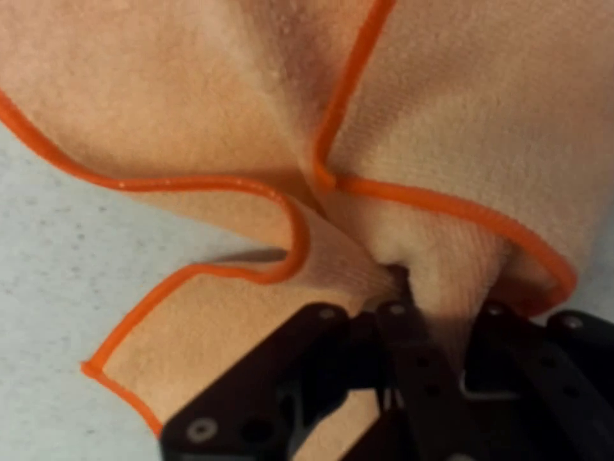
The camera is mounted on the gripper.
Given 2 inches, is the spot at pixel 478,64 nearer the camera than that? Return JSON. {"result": false}
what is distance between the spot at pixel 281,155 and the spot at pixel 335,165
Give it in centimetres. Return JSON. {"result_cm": 1.8}
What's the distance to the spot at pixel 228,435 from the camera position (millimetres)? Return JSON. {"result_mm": 86}
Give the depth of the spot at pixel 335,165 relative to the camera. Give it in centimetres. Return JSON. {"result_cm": 14.2}
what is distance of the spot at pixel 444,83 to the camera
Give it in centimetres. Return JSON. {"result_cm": 13.0}
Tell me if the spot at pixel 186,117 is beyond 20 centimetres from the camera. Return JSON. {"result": false}
